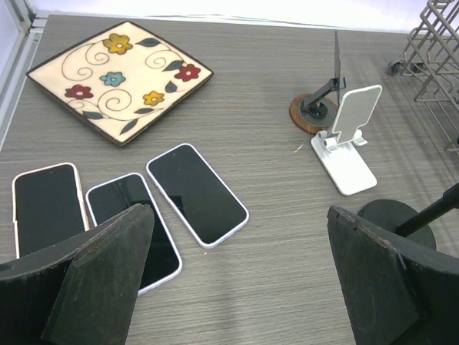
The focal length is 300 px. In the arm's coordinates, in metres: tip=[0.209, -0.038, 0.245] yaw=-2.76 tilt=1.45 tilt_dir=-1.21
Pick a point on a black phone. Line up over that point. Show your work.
Black phone: at (50, 215)
Spot straight below the gripper: (216, 300)
Gap right in the image: about -0.203 m
Gap up in the image: about 0.090 m
Image right, in the arm's axes = (cos(yaw), sin(yaw)) = (cos(-2.76), sin(-2.76)) = (-0.928, -0.372)
Image up, in the arm's axes = (-sin(yaw), cos(yaw)) = (0.372, -0.928)
Move = gap right * image right + gap up * image up = -0.203 * (-0.928, -0.372) + 0.090 * (0.372, -0.928) = (0.222, -0.008) m
New position = tip + move = (0.209, -0.038) + (0.222, -0.008) = (0.431, -0.046) m
Length of the move = sqrt(0.222^2 + (-0.008)^2) = 0.222 m
Already lined up (within 0.02 m)? 0.222 >= 0.02, so no
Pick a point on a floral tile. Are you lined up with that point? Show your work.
Floral tile: at (121, 78)
Spot straight below the gripper: (216, 300)
Gap right in the image: about -0.169 m
Gap up in the image: about 0.334 m
Image right, in the arm's axes = (cos(yaw), sin(yaw)) = (cos(-2.76), sin(-2.76)) = (-0.928, -0.372)
Image up, in the arm's axes = (-sin(yaw), cos(yaw)) = (0.372, -0.928)
Move = gap right * image right + gap up * image up = -0.169 * (-0.928, -0.372) + 0.334 * (0.372, -0.928) = (0.281, -0.247) m
New position = tip + move = (0.209, -0.038) + (0.281, -0.247) = (0.490, -0.285) m
Length of the move = sqrt(0.281^2 + (-0.247)^2) = 0.374 m
Lined up (within 0.02 m)? 0.374 >= 0.02, so no
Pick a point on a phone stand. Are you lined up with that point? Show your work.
Phone stand: at (337, 153)
Spot straight below the gripper: (216, 300)
Gap right in the image: about 0.179 m
Gap up in the image: about 0.216 m
Image right, in the arm's axes = (cos(yaw), sin(yaw)) = (cos(-2.76), sin(-2.76)) = (-0.928, -0.372)
Image up, in the arm's axes = (-sin(yaw), cos(yaw)) = (0.372, -0.928)
Move = gap right * image right + gap up * image up = 0.179 * (-0.928, -0.372) + 0.216 * (0.372, -0.928) = (-0.086, -0.267) m
New position = tip + move = (0.209, -0.038) + (-0.086, -0.267) = (0.123, -0.305) m
Length of the move = sqrt((-0.086)^2 + (-0.267)^2) = 0.281 m
Lined up (within 0.02 m)? 0.281 >= 0.02, so no
